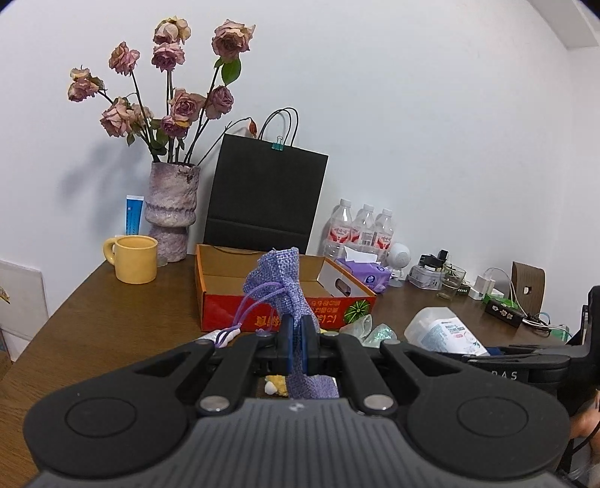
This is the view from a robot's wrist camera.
From the viewpoint of this photo, pixel (149, 381) is 6.2 cm away.
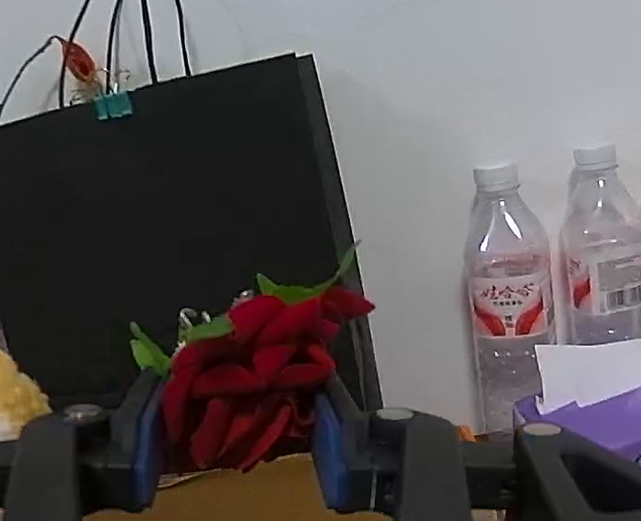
From the viewpoint of this photo, pixel (26, 132) is 42.3 cm away.
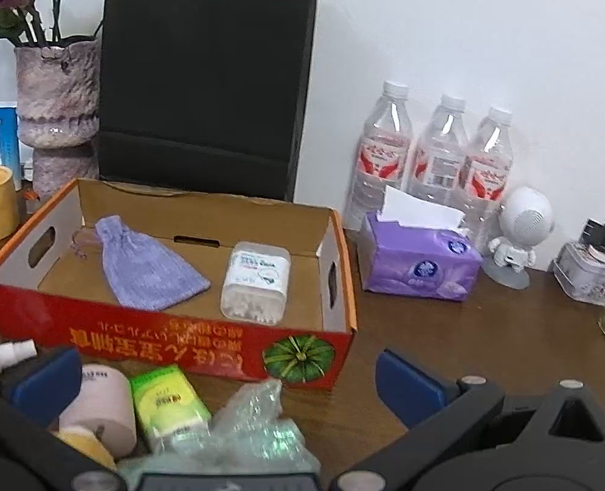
From the viewpoint of this photo, pixel (180, 449) is 26.7 cm away.
